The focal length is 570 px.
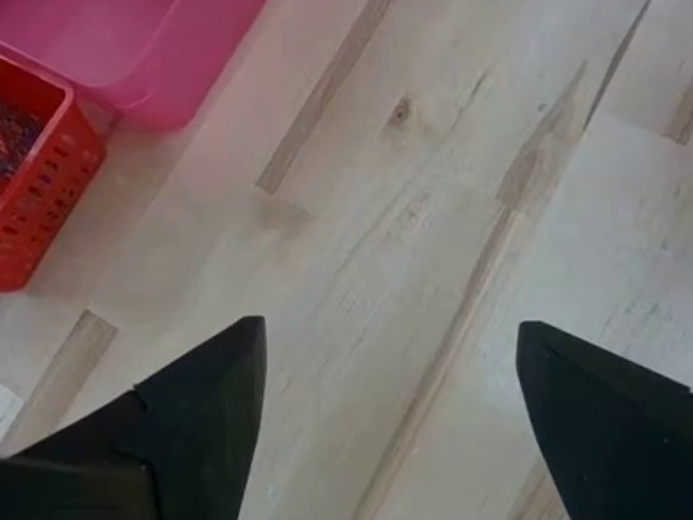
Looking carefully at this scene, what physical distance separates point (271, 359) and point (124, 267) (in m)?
0.091

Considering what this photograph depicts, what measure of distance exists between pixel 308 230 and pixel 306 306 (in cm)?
3.7

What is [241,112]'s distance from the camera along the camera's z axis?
11.87 inches

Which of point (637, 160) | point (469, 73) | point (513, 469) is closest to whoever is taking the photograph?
point (513, 469)

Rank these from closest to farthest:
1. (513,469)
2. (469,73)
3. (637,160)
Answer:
(513,469), (637,160), (469,73)

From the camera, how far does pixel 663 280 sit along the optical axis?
254 mm

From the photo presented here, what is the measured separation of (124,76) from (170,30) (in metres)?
0.029

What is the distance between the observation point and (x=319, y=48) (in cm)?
30.4

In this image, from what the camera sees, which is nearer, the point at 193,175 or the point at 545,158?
the point at 545,158

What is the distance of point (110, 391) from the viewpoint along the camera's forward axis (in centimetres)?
27.7

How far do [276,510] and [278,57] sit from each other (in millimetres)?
226

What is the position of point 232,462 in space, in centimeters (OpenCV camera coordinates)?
(-1.7, 3.0, 8.7)

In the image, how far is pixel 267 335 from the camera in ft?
0.893

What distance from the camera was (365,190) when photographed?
0.926 feet

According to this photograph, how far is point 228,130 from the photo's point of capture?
0.984 ft

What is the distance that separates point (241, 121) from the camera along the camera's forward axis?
11.82 inches

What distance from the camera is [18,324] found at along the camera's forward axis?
0.291 m

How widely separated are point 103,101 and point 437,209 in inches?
6.42

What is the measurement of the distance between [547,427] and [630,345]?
7.02 inches

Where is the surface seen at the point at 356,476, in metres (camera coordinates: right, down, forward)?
(0.004, 0.095, 0.253)

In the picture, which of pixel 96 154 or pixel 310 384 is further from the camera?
pixel 96 154

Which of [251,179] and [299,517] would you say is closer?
[299,517]

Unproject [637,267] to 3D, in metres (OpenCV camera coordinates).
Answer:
(0.130, 0.003, 0.256)
